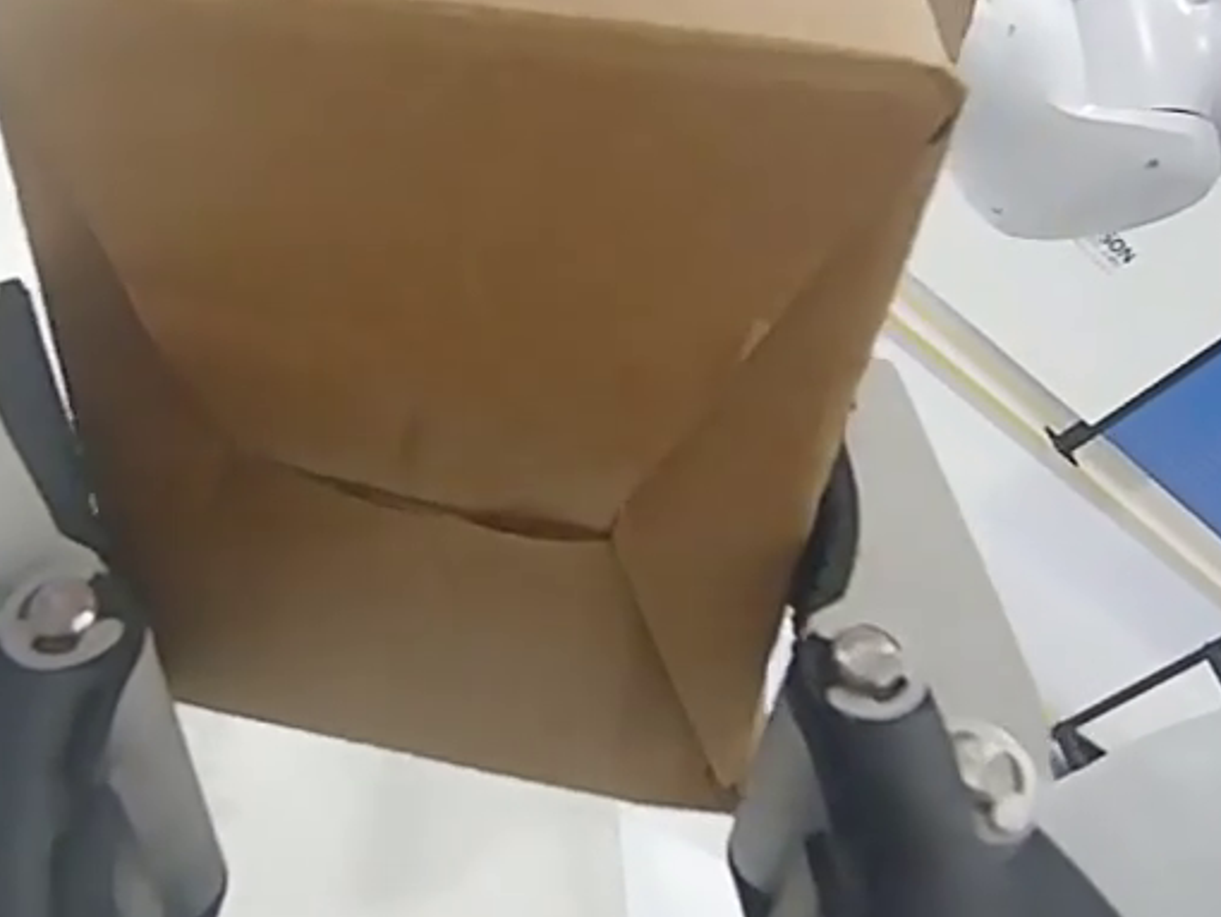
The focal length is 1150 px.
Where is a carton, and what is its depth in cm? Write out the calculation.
Location: (470, 223)
Endpoints: (17, 192), (862, 373)
Span in pixels = √((862 − 17)² + (373 − 192)²) = 864 px
Real span ≈ 6.8 cm
Depth = focal length × real span ÷ span in pixels = 1150 × 6.8 ÷ 864 = 9.1 cm
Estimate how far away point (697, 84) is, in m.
0.078
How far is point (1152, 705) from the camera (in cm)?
275.1
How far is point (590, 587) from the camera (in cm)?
10.5
